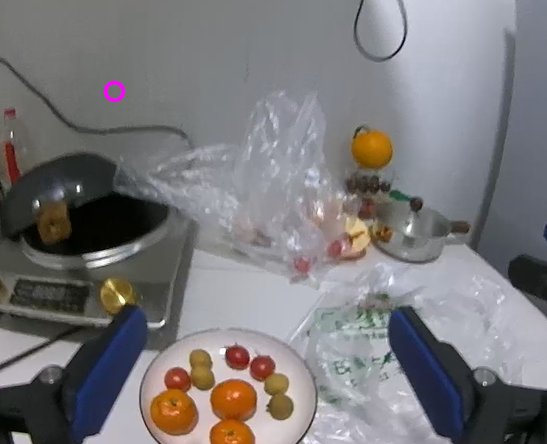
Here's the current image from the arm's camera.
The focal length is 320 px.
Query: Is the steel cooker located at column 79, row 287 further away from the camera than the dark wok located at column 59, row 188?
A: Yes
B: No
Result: B
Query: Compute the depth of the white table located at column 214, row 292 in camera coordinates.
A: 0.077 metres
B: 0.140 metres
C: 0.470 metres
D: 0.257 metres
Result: C
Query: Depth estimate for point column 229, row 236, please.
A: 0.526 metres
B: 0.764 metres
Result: A
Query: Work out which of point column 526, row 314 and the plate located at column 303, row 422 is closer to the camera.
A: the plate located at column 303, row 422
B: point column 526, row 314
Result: A
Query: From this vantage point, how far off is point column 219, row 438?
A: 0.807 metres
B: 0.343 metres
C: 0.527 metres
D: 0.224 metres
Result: D
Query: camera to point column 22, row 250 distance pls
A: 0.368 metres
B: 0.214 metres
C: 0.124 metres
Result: A
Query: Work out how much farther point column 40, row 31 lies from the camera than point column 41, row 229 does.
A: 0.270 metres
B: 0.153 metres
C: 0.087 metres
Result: A
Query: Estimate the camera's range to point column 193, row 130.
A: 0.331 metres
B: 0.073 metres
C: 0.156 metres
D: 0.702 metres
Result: D
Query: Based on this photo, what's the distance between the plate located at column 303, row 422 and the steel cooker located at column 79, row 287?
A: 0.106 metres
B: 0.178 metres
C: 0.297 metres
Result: C
